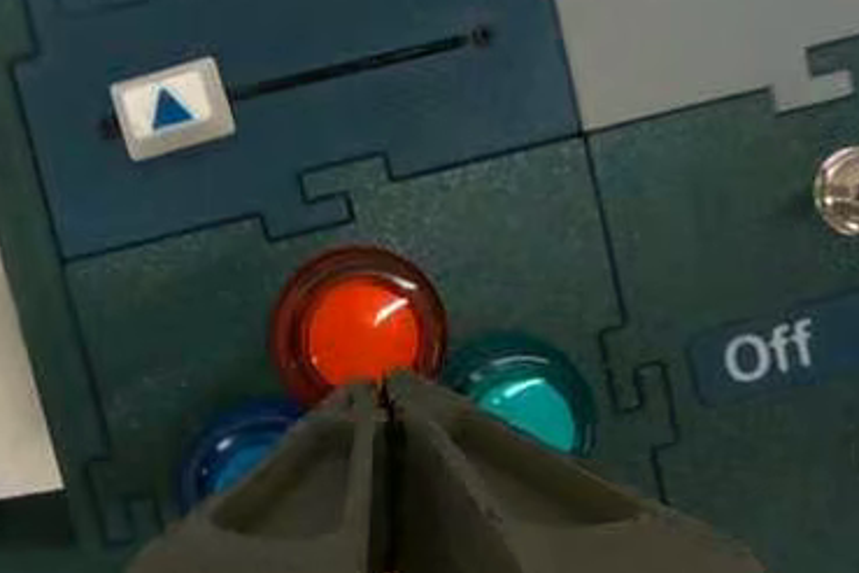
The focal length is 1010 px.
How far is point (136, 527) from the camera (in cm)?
18.6
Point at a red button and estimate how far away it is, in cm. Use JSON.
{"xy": [361, 322], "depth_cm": 18.0}
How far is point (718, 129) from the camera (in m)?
0.19
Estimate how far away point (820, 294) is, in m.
0.19
